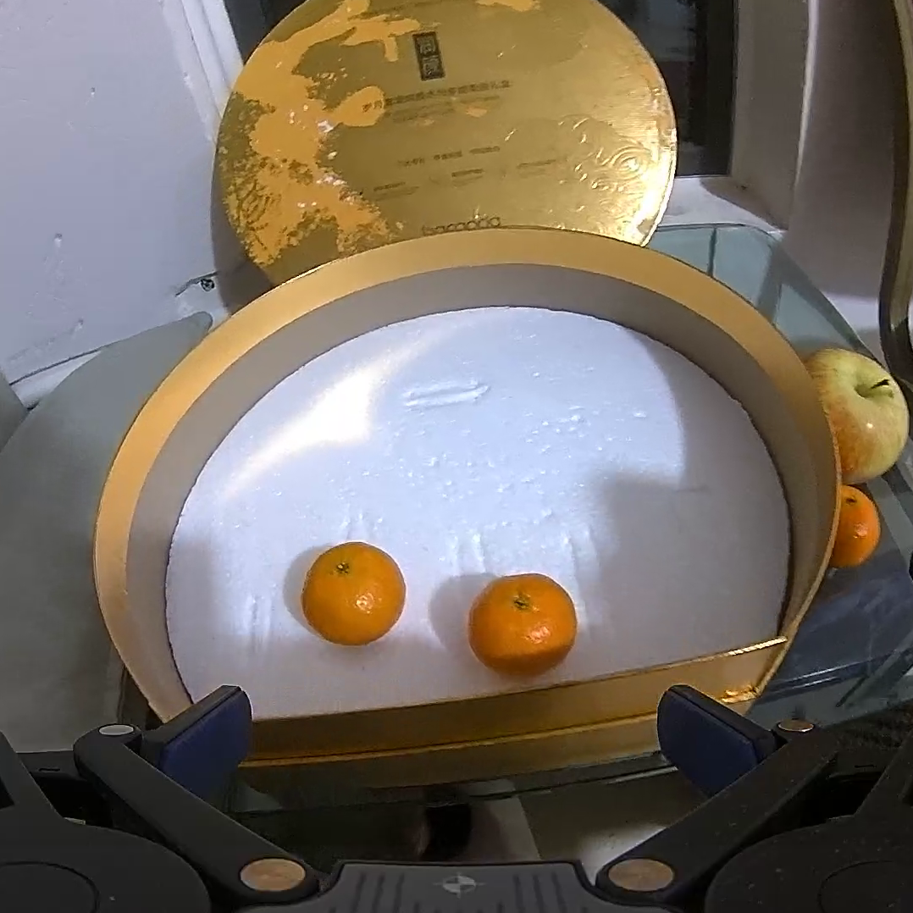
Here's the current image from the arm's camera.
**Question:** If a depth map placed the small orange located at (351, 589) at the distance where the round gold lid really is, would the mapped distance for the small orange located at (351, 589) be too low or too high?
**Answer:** Too high.

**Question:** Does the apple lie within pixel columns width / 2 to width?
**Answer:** Yes.

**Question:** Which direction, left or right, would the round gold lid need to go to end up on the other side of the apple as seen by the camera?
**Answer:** Right.

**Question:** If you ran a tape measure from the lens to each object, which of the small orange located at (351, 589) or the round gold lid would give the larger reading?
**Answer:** The round gold lid.

